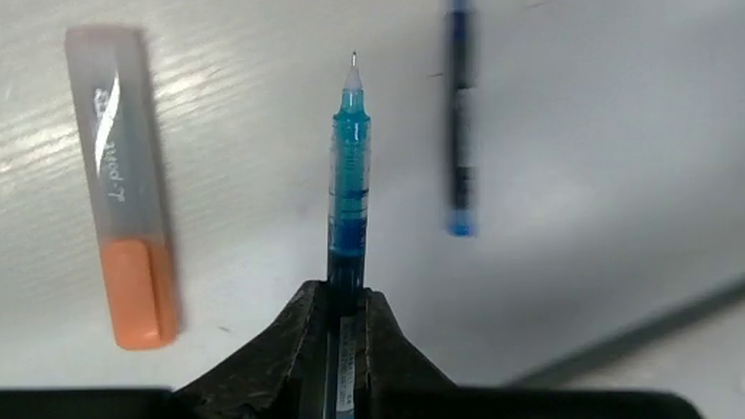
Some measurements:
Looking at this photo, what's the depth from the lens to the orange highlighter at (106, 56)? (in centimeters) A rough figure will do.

About 18 cm

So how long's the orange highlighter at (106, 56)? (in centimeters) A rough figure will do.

About 11 cm

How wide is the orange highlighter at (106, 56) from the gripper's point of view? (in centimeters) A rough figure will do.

About 2 cm

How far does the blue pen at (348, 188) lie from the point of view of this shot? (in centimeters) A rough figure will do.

About 13 cm

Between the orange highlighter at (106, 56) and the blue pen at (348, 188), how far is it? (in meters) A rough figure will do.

About 0.11 m

